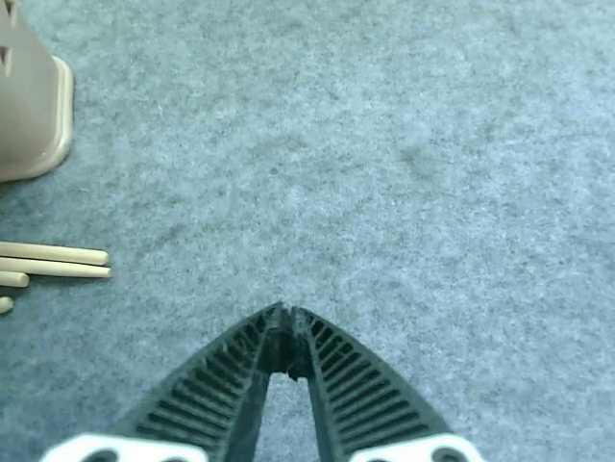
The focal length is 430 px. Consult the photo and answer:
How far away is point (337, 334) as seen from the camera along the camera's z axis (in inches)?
4.37

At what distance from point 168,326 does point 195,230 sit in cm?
4.1

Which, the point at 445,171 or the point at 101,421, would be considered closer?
the point at 101,421

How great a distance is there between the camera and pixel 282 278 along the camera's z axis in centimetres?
17.6

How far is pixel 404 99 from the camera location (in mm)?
218

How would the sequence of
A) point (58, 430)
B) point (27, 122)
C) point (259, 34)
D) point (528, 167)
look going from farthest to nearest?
point (259, 34), point (528, 167), point (27, 122), point (58, 430)

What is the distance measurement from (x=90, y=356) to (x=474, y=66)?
0.22 meters

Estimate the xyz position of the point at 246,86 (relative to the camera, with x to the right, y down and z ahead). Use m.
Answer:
(-0.037, -0.073, 0.220)

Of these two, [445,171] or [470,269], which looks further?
[445,171]

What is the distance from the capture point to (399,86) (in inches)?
8.74

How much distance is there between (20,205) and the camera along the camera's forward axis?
0.19m

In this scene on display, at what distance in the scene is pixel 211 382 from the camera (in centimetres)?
9.1

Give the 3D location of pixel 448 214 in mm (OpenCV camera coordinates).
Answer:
(57, -8, 190)

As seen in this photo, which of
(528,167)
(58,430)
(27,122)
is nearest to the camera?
(58,430)

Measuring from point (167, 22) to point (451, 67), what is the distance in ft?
0.51

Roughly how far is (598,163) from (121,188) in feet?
0.72

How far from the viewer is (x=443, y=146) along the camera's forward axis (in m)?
0.21

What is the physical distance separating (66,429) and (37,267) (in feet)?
0.21

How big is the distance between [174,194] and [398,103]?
0.12 metres

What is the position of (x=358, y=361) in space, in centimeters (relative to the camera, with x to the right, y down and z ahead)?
(0.9, 3.0, 10.0)

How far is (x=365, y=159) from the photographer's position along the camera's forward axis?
0.661 feet

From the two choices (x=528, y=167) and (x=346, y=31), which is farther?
(x=346, y=31)

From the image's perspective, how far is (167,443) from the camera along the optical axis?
75 mm
